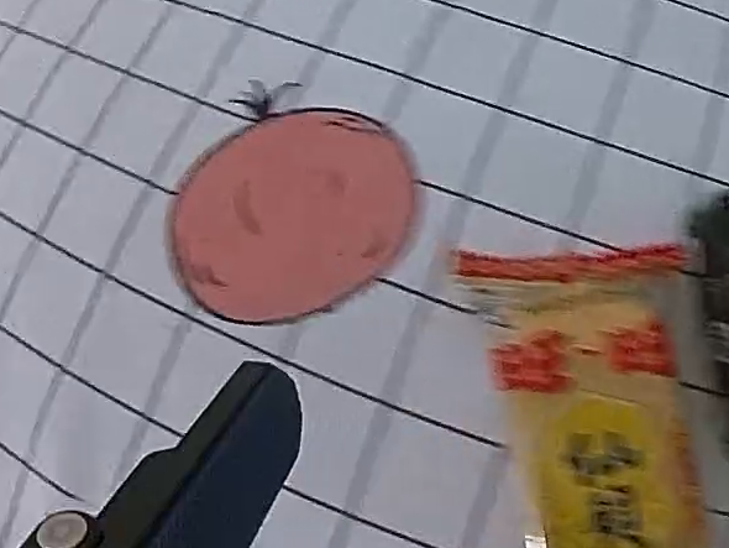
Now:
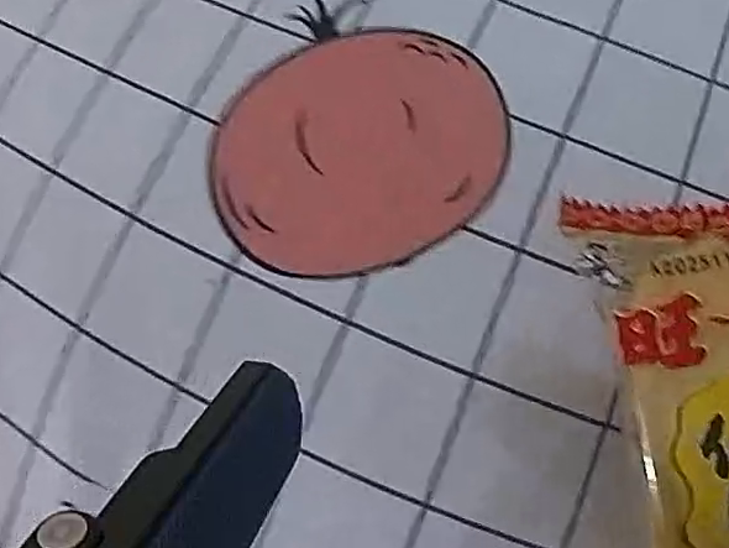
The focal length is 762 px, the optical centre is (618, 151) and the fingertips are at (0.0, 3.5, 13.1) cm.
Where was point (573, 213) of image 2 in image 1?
[466, 263]
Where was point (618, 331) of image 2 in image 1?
[499, 363]
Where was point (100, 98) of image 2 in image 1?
[77, 173]
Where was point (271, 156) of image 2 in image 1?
[219, 221]
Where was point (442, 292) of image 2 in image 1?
[360, 333]
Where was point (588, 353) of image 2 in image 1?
[478, 382]
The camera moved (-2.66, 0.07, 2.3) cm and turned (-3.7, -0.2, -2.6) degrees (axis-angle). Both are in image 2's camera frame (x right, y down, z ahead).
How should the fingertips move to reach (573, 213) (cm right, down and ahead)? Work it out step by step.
In image 1: (466, 263)
Lens distortion: small
With the camera's turn undone = (466, 263) rotated by (3.7, 0.2, 2.6) degrees = (466, 206)
Parallax in x = 466 - 573 = -107 px
Pixels from centre = 466 - 618 = -152 px
Depth = (focal length * move right - pixels from centre * move ahead) / parallax = (762 * (-2.66) - (-152) * 2.3) / (-107) = (-2026.92 - (-349.6)) / (-107) = -1677.32 / (-107) = 15.7 cm
Right of the camera = (x - centre x) * depth / focal length = (573 - 618) * 15.7 / 762 = -0.9 cm
Down from the camera = (y - centre y) * depth / focal length = (213 - 151) * 15.7 / 762 = 1.3 cm
Offset = (right, down, depth) - fingertips = (-0.9, 1.3, 15.7) - (0.0, 3.5, 13.1) = (-0.9, -2.2, 2.6) cm
If I closed now, would that point be between the fingertips? no
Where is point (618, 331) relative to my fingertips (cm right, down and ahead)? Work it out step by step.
In image 1: (499, 363)
Lens distortion: small
With the camera's turn undone = (499, 363) rotated by (3.7, 0.2, 2.6) degrees = (495, 305)
Parallax in x = 495 - 618 = -123 px
Pixels from centre = 495 - 618 = -123 px
Depth = (focal length * move right - pixels from centre * move ahead) / parallax = (762 * (-2.66) - (-123) * 2.3) / (-123) = (-2026.92 - (-282.9)) / (-123) = -1744.02 / (-123) = 14.2 cm
Right of the camera = (x - centre x) * depth / focal length = (618 - 618) * 14.2 / 762 = 0.0 cm
Down from the camera = (y - centre y) * depth / focal length = (331 - 151) * 14.2 / 762 = 3.4 cm
Offset = (right, down, depth) - fingertips = (0.0, 3.4, 14.2) - (0.0, 3.5, 13.1) = (0.0, -0.1, 1.1) cm
If I closed now, would that point be between the fingertips? maybe
